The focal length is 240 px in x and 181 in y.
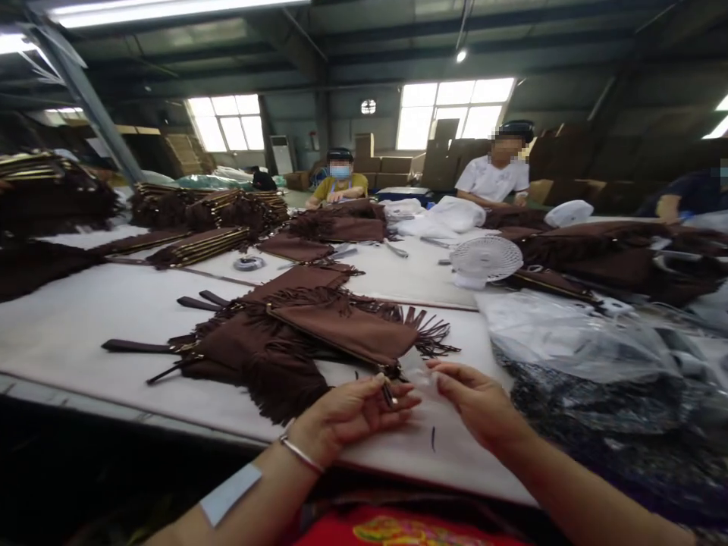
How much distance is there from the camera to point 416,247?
3.319ft

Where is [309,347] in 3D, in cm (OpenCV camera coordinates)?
(-10.2, 18.5, 43.6)

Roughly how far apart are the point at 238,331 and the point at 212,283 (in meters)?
0.35

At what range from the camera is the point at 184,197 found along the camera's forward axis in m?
1.25

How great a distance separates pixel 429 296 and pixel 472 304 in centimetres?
11.0

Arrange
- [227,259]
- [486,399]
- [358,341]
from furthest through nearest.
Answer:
[227,259], [358,341], [486,399]

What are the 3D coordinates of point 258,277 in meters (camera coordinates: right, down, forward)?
(-0.344, 0.020, 0.747)

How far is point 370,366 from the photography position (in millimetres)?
443

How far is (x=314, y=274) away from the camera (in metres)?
0.72

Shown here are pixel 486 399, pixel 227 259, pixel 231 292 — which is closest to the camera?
pixel 486 399

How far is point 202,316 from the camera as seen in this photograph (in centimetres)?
56.6

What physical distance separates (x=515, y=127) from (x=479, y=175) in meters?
0.33

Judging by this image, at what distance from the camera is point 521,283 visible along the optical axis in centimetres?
73.5

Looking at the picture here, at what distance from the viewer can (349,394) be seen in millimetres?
321

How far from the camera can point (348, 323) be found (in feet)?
1.56

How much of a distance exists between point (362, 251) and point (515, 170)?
1348 millimetres

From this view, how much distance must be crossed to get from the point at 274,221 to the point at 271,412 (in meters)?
1.10

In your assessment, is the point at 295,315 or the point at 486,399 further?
the point at 295,315

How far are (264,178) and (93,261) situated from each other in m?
6.44

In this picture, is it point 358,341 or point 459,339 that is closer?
point 358,341

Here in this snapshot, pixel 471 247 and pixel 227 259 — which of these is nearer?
pixel 471 247

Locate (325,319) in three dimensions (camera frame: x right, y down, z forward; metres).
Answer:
(-0.080, 0.129, 0.485)

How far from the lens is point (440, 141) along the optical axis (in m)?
5.76
